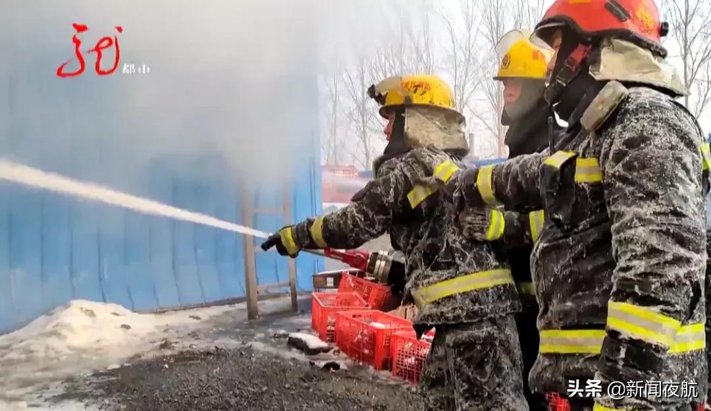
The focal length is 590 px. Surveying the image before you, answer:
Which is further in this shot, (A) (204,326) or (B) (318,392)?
(A) (204,326)

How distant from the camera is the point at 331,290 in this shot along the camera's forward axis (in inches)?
245

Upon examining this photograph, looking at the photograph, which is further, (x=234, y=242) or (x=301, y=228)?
(x=234, y=242)

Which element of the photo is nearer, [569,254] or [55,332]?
[569,254]

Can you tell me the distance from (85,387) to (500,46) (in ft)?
9.92

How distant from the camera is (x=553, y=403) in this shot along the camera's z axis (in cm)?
304

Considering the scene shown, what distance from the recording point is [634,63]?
1.47 m

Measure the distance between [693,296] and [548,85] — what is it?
72 centimetres

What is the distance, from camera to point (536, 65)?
2.75m

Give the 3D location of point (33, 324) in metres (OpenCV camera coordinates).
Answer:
(-2.39, 0.88, 4.38)

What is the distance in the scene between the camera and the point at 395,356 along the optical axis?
3.77m

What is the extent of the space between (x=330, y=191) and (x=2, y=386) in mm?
7429

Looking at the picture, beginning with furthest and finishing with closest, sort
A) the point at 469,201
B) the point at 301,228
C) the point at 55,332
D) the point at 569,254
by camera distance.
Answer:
1. the point at 55,332
2. the point at 301,228
3. the point at 469,201
4. the point at 569,254

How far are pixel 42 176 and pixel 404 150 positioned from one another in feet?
10.3

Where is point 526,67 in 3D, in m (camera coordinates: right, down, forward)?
(0.80, -0.64, 2.74)

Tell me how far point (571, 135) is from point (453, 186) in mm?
681

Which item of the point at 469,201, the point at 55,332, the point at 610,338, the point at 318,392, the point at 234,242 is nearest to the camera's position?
the point at 610,338

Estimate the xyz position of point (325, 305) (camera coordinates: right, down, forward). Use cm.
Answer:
(-25, 82, 487)

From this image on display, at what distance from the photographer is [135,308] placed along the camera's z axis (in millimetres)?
4969

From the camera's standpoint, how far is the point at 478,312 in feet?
7.77

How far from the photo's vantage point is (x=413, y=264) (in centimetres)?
259

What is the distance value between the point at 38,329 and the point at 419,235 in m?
3.19

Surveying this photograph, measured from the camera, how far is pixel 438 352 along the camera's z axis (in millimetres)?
2506
